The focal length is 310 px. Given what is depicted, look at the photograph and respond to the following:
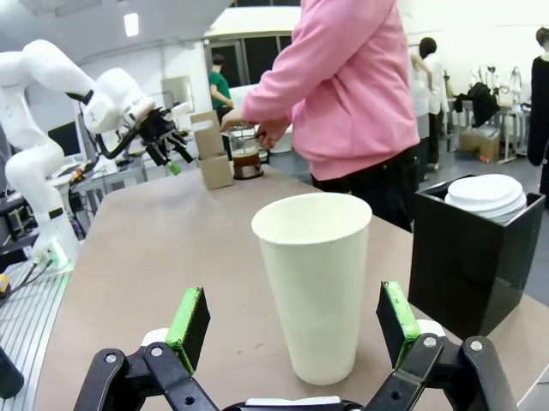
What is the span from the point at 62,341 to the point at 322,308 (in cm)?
37.9

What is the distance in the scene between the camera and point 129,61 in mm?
5371

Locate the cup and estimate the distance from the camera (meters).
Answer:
[317, 283], 0.203 meters

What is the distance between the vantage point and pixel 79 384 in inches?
10.78

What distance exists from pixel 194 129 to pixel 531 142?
2.81 meters

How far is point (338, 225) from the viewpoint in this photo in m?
0.26

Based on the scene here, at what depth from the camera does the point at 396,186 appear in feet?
2.46

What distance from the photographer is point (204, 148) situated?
3.066ft

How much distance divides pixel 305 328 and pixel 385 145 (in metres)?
0.57

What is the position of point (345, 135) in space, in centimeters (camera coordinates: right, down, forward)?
(16.4, -18.0, 70.5)

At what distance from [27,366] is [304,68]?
35.31 inches

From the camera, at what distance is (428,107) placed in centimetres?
304.0

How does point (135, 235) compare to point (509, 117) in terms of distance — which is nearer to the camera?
point (135, 235)

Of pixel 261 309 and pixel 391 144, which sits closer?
pixel 261 309

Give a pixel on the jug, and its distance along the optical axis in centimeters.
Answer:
[246, 154], 94.8 centimeters

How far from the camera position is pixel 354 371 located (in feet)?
0.89

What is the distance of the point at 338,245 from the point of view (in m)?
0.19

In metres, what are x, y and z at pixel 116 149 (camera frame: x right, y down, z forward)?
(-0.406, -0.161, 0.717)

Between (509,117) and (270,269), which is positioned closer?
(270,269)
